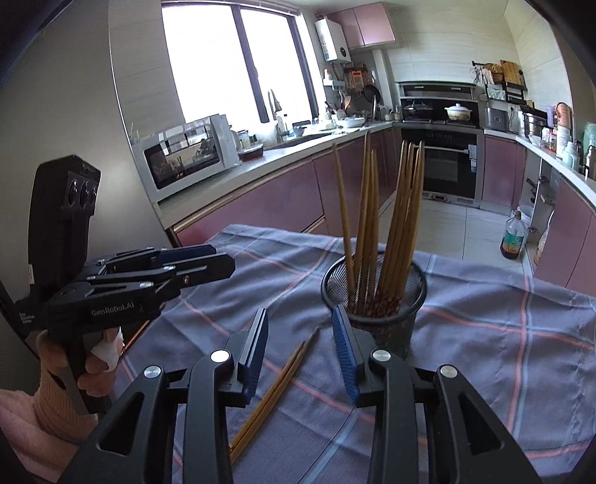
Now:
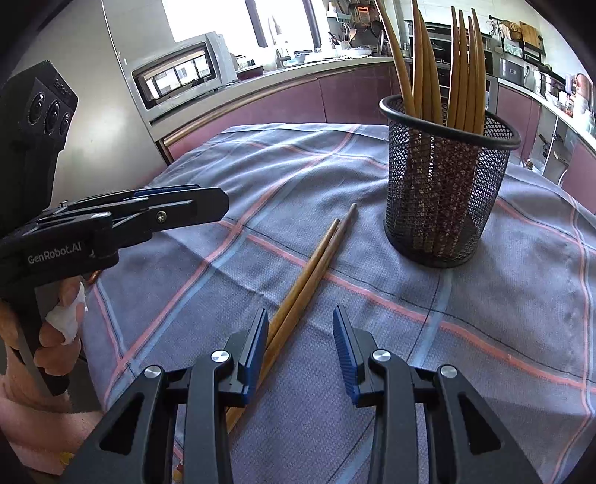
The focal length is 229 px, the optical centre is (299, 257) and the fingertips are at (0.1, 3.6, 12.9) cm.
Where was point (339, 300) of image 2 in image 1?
[298, 397]
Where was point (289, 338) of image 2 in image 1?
[267, 417]
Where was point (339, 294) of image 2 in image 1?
[299, 393]
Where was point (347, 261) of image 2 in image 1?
[306, 371]
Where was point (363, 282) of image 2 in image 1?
[314, 386]
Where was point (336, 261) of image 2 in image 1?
[299, 371]
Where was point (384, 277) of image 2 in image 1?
[328, 384]
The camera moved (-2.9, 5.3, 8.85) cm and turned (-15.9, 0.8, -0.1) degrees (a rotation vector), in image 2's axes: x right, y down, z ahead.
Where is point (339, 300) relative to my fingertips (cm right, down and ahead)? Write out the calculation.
Match in image 1: (298, 397)
Lens distortion: noticeable, but triangulation still works here
Corrected for the turn = (298, 397) rotated by (15.9, -0.8, 0.1) degrees = (295, 321)
Parallax in x = 295 - 339 = -44 px
Pixels from centre = 295 - 299 = -4 px
Depth = (focal length · move right - pixels from centre · move ahead) / parallax = (229 · (-2.9) - (-4) · 8.85) / (-44) = (-664.1 - (-35.4)) / (-44) = -628.7 / (-44) = 14.3 cm
Right of the camera = (x - centre x) · depth / focal length = (339 - 299) · 14.3 / 229 = 2.5 cm
Down from the camera = (y - centre y) · depth / focal length = (300 - 257) · 14.3 / 229 = 2.7 cm
Offset = (right, down, depth) - fingertips = (2.5, 2.7, 14.3) - (0.1, 3.6, 12.9) = (2.4, -0.9, 1.4) cm
Between the fingers? no
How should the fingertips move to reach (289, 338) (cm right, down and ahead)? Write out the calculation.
Match in image 1: (267, 417)
Lens distortion: too large to triangulate
Depth ≈ 12.9 cm
Right of the camera ≈ -0.6 cm
Down from the camera ≈ 4.8 cm
Offset = (right, down, depth) - fingertips = (-0.6, 4.8, 12.9) - (0.1, 3.6, 12.9) = (-0.7, 1.2, 0.0) cm
Between the fingers? maybe
